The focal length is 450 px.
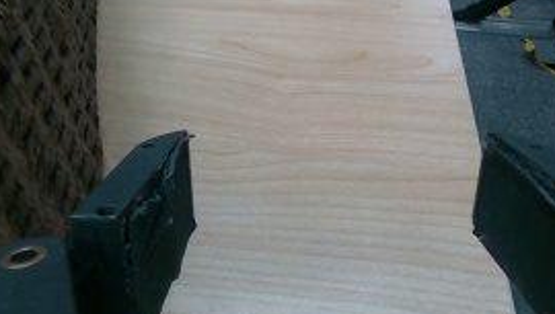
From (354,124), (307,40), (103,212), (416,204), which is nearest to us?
(103,212)

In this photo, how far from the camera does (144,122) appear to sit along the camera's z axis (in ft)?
0.855

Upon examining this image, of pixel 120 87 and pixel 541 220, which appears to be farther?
pixel 120 87

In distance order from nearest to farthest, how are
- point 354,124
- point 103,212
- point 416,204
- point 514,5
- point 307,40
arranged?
point 103,212, point 416,204, point 354,124, point 307,40, point 514,5

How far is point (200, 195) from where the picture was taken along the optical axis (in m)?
0.229

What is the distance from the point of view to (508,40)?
1.250 m

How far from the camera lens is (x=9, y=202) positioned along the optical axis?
14.1 cm

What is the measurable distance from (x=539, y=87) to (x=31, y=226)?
4.144ft

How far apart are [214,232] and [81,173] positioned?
0.220 feet

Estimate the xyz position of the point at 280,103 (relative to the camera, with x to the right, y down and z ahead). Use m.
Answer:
(0.002, -0.032, 0.267)

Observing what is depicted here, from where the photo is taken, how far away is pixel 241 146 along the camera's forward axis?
9.72 inches

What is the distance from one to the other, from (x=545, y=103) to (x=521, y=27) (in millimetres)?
318

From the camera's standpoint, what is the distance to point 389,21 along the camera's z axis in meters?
0.317

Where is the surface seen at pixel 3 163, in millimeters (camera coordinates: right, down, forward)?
(-86, 2, 144)

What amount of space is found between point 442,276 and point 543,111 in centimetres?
107.5

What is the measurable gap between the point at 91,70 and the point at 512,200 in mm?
253

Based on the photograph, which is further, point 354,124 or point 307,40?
point 307,40

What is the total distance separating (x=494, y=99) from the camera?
1.111 m

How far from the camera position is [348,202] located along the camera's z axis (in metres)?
0.223

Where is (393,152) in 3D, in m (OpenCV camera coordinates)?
(0.063, -0.002, 0.241)

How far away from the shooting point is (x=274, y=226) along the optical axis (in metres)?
0.216

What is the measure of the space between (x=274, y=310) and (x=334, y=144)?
96 mm

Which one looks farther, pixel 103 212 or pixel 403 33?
pixel 403 33
